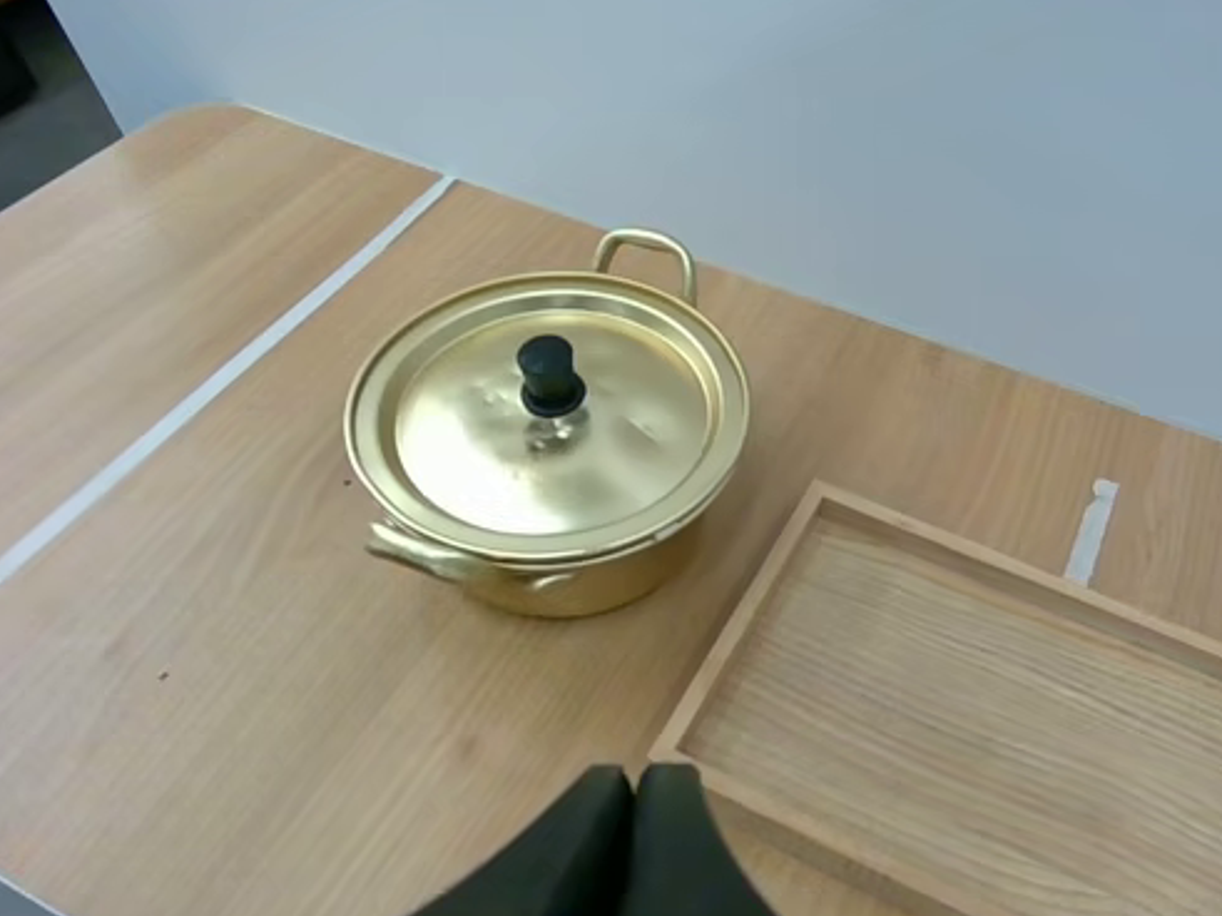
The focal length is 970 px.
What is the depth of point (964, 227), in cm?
49.1
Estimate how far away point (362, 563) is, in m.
0.445
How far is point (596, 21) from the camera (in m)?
0.495
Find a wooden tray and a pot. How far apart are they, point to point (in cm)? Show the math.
Wooden tray: at (1086, 785), depth ~ 38.7 cm
Pot: at (546, 434), depth ~ 39.8 cm
Difference in the image plane ~ 26.1 cm
Depth difference = 39.8 - 38.7 = 1.1 cm
Distance = sqrt(difference in the image plane**2 + depth difference**2) = sqrt(26.1**2 + 1.1**2) = 26.1 cm
